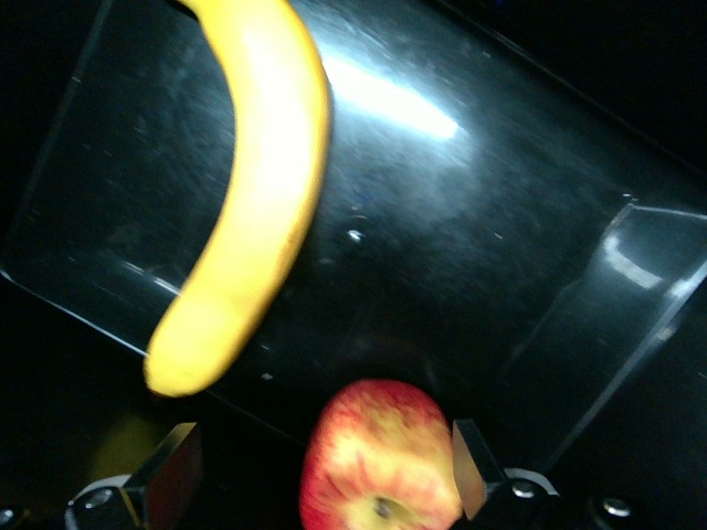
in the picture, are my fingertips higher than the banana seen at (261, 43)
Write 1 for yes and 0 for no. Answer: 0
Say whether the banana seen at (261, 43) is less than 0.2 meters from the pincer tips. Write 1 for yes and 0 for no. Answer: 1
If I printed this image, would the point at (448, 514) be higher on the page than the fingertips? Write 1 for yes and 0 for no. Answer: 0
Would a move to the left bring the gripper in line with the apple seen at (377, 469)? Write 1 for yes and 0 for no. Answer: 0
